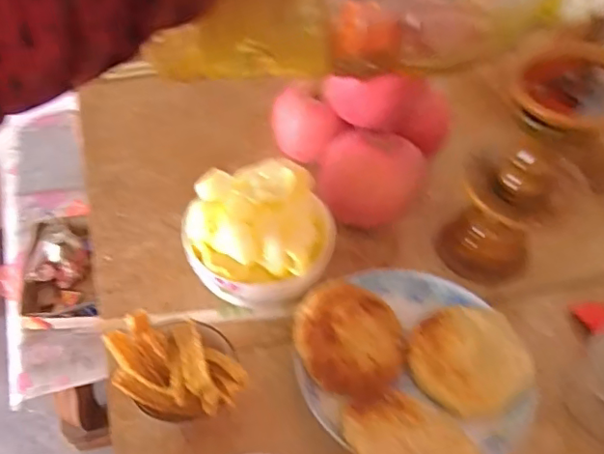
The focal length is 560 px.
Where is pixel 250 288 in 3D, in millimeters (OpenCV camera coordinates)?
(-43, 49, 441)

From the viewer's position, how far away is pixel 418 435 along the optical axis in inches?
15.71

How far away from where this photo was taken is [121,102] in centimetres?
67.1

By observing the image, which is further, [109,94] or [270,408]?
[109,94]

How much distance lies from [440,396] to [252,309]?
6.51 inches

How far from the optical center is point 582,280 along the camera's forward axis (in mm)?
548

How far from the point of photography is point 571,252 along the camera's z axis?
22.37 inches

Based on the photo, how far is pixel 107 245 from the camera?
526mm

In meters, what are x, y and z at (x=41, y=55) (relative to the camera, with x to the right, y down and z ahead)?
(-0.135, -0.089, 0.281)

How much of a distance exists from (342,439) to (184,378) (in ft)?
0.40

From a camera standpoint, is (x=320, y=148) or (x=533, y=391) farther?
(x=320, y=148)

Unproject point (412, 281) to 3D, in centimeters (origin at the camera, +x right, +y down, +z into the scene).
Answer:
(9.0, 4.8, 49.4)

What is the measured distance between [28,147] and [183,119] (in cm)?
76.8

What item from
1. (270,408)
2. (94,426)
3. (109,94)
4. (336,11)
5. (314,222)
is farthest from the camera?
(94,426)

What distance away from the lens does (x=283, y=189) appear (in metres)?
0.47

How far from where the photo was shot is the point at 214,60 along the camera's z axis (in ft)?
1.30

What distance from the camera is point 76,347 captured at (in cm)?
93.9

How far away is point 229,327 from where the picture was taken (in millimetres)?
478

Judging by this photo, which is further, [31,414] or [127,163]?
[31,414]

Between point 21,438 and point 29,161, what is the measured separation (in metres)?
0.65

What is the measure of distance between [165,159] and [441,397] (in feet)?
1.21

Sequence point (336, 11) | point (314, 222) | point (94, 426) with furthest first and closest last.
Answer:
point (94, 426)
point (314, 222)
point (336, 11)

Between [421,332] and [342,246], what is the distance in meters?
0.12
